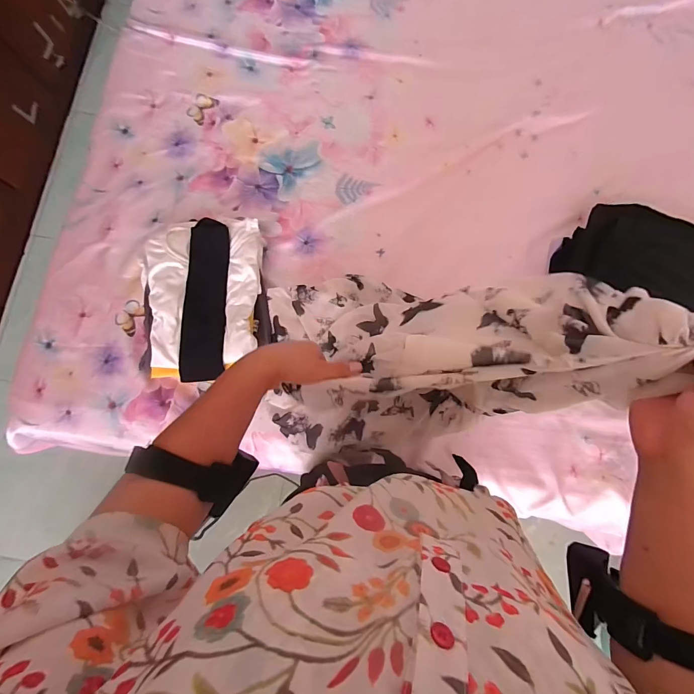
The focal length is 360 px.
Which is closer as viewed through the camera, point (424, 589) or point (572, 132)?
point (424, 589)

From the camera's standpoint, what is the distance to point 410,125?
36.92 inches

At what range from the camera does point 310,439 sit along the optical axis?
0.733 meters

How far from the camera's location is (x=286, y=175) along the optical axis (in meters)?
0.934

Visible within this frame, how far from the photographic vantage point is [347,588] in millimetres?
192

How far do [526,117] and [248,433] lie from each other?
1046 mm

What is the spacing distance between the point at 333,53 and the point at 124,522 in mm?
1196

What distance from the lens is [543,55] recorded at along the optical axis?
96.5 centimetres

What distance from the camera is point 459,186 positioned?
904 mm

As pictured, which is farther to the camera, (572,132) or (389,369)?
(572,132)

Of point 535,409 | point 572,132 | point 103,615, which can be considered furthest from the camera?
point 572,132

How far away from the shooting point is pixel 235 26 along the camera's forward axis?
1044mm

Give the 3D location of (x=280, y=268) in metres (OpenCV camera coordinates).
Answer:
(-0.159, -0.190, 0.860)

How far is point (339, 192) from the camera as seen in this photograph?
906 mm

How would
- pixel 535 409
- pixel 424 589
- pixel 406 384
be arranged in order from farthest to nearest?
pixel 535 409 → pixel 406 384 → pixel 424 589

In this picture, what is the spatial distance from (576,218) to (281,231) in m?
0.720

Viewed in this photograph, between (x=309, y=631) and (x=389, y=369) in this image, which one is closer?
(x=309, y=631)

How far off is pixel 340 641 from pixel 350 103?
110.8cm

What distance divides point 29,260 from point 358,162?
1.407 metres

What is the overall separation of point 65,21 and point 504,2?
1.825m

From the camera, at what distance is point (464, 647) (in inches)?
6.64

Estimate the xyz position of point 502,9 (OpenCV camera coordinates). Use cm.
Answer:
(44.1, -96.0, 101.4)

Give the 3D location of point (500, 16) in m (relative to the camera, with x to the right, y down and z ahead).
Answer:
(0.434, -0.934, 1.008)
